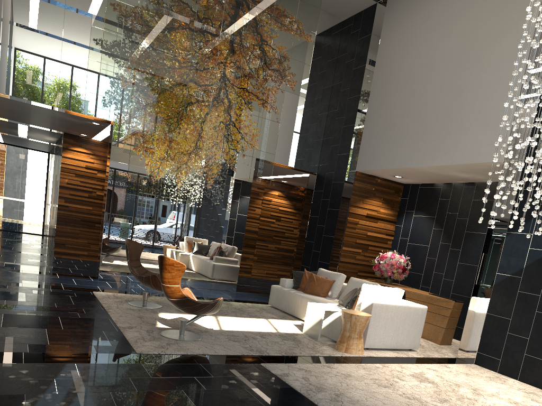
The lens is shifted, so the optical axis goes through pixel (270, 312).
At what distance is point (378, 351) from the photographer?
20.4 ft

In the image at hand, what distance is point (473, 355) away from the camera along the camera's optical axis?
6432 millimetres

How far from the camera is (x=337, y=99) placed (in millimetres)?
9610

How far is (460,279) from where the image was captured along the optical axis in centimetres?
821

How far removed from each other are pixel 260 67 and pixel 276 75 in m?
0.33

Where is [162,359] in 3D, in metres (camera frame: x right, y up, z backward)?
(-1.04, -0.45, -4.37)

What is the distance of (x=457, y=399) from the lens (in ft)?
15.0

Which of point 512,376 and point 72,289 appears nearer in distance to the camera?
point 512,376

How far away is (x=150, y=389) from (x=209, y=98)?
5954mm

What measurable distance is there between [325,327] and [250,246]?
694cm

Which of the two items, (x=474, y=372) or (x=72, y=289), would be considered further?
(x=72, y=289)

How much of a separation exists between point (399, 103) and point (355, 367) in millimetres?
5292

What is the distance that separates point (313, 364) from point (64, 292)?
401 centimetres

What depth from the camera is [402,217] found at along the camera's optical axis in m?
9.56

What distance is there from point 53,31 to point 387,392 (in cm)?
755

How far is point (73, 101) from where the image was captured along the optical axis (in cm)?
762

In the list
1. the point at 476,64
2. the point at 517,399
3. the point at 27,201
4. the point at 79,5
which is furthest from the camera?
the point at 27,201

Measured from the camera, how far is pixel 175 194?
785 centimetres

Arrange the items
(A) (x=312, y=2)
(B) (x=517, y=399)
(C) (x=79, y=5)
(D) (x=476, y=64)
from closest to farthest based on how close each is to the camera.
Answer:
(B) (x=517, y=399), (D) (x=476, y=64), (C) (x=79, y=5), (A) (x=312, y=2)

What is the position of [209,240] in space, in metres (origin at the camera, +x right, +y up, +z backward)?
(-1.25, 1.47, -9.28)

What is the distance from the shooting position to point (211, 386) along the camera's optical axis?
3852 millimetres

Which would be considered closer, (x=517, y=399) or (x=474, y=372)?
(x=517, y=399)

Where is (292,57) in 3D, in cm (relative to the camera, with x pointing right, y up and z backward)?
(40, 462, -828)
